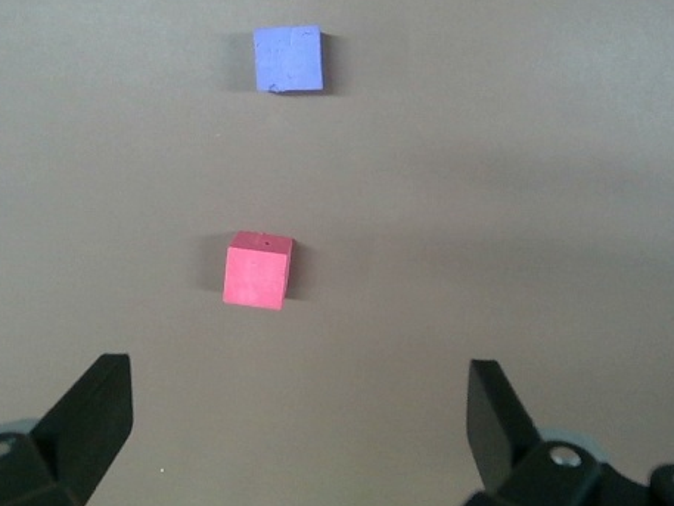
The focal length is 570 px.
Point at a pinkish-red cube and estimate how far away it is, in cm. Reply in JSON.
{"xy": [258, 270], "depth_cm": 57.2}
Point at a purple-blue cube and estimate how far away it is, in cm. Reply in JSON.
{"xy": [288, 59], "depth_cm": 53.7}
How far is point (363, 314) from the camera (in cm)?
63.8
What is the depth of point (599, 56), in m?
0.59
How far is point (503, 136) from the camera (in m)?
0.60
